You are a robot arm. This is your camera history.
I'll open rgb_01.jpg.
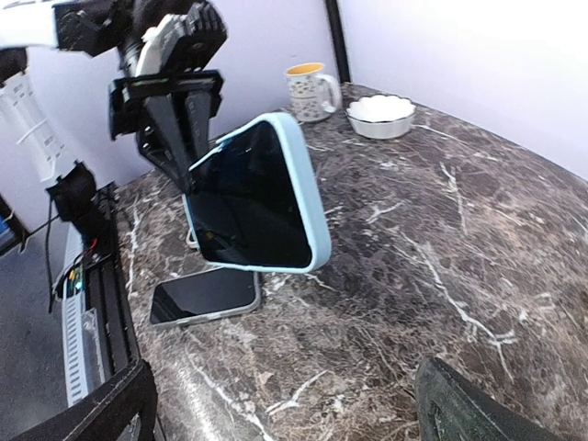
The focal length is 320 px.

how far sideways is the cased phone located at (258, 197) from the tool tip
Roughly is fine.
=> left by 14mm
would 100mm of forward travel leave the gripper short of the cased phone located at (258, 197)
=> no
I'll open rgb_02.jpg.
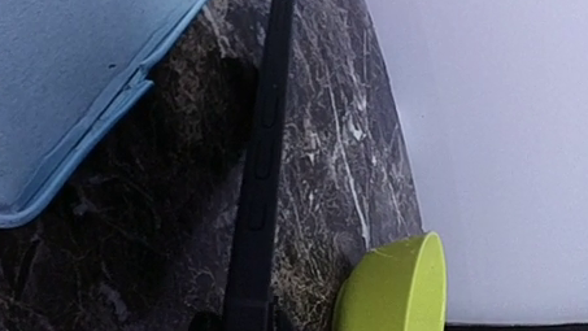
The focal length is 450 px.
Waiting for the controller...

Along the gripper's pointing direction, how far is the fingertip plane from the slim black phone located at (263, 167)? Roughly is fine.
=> roughly 22mm
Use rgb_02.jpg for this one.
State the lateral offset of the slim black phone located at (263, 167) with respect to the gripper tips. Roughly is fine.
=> right by 5mm
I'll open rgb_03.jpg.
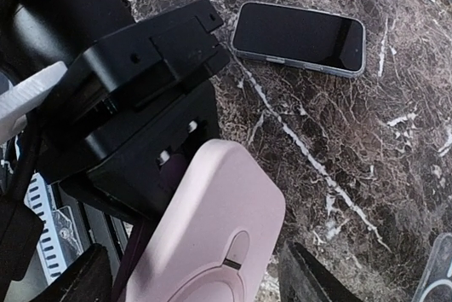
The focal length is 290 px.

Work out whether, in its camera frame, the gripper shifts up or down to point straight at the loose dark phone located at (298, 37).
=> up
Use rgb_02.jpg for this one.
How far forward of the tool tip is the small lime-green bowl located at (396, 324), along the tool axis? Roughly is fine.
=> roughly 62mm
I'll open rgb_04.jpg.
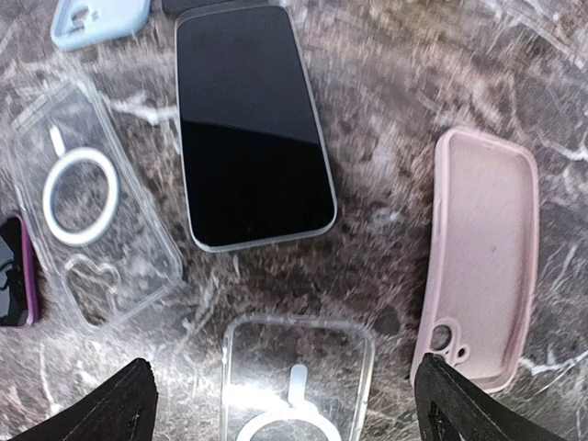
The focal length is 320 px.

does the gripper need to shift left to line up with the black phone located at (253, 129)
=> yes
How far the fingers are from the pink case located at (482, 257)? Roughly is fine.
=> roughly 133mm
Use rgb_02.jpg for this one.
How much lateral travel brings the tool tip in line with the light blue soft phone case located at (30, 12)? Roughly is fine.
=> left by 55mm
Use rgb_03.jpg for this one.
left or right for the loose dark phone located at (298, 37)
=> right
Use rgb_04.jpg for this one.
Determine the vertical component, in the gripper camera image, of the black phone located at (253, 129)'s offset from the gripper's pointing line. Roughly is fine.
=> up by 63mm
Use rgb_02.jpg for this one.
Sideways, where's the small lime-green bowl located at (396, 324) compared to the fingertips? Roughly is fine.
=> right by 76mm
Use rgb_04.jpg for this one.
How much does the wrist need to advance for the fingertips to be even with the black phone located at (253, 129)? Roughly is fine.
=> roughly 98mm
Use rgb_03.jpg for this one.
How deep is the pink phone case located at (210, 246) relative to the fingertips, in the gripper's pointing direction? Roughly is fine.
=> roughly 8mm
